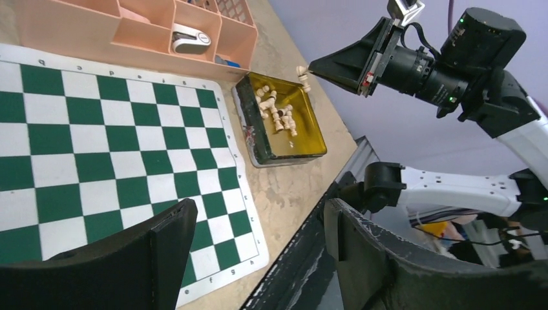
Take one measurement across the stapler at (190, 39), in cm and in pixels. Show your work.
Physical size ≈ 4.2 cm
Edge pixels: (187, 53), (193, 28)
Size in pixels = √((193 − 187)² + (53 − 28)²) = 26 px
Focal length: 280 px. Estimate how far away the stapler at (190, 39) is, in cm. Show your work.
Depth = focal length × physical size / size in pixels = 280 × 4.2 / 26 = 45.2 cm
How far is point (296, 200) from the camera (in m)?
0.551
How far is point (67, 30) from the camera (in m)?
0.314
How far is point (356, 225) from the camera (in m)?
0.103
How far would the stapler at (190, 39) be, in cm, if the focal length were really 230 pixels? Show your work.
Depth = focal length × physical size / size in pixels = 230 × 4.2 / 26 = 37.2 cm
